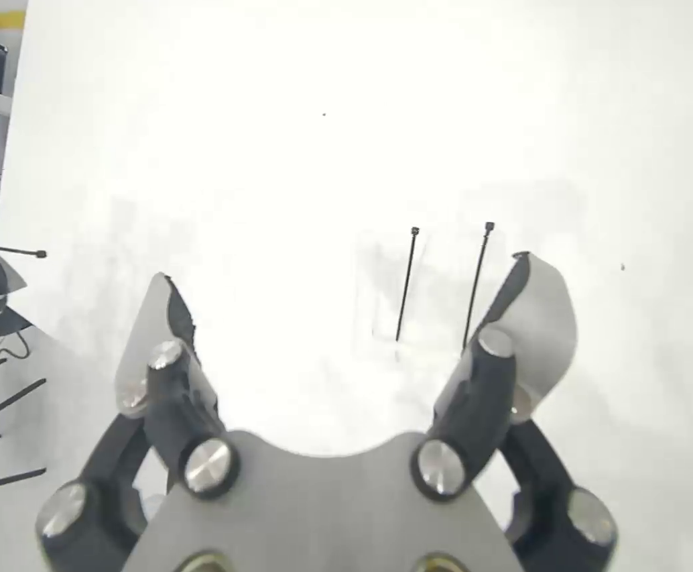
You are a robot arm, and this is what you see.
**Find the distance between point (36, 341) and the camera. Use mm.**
Approximately 1814 mm.

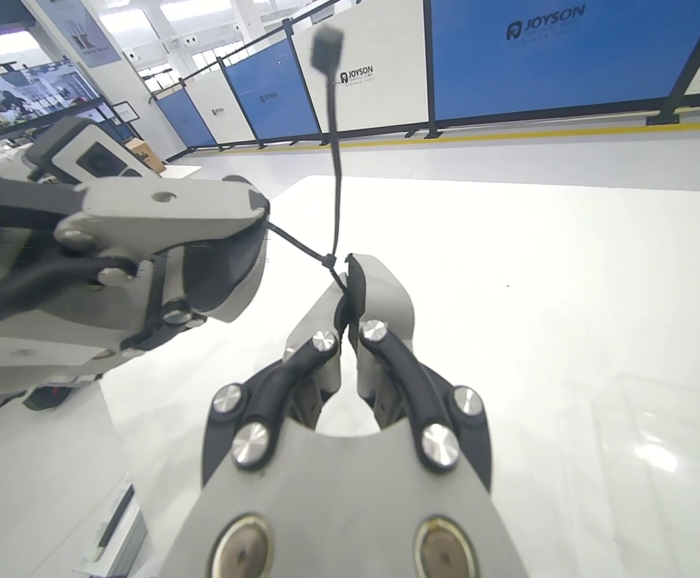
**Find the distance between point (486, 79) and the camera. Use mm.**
Approximately 1626 mm.

